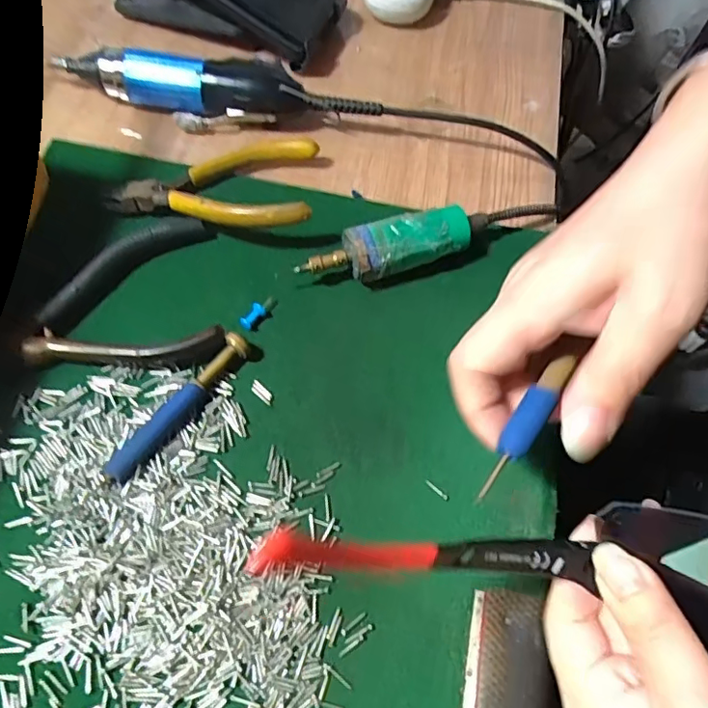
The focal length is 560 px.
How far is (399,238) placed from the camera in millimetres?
291

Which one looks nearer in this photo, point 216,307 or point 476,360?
point 476,360

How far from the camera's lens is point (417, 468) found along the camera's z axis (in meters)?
0.262

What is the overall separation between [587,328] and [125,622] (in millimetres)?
211

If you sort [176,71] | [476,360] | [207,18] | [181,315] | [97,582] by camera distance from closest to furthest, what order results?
[476,360], [97,582], [181,315], [176,71], [207,18]

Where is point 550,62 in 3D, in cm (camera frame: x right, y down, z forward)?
(14.1, -20.9, 40.4)

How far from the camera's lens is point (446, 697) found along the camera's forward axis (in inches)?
8.73

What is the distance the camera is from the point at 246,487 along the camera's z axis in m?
0.255

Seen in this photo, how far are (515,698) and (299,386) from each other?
0.526 ft

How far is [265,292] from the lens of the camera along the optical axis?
0.304 meters

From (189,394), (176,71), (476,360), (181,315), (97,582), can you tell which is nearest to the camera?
(476,360)

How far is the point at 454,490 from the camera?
0.257 meters

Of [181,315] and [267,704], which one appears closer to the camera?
[267,704]

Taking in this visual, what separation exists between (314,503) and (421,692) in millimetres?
86

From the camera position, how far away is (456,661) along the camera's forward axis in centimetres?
22.8

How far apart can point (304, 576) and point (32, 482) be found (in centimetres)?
12.9

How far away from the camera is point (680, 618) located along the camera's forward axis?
182mm

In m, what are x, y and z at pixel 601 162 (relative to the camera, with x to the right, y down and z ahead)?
(0.578, -0.447, 1.316)

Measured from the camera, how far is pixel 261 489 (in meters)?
0.255

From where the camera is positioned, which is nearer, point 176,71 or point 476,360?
point 476,360

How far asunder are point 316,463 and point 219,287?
0.111 metres

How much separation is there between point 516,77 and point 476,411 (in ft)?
0.983

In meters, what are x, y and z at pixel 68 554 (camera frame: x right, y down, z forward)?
(-0.121, 0.084, 0.238)
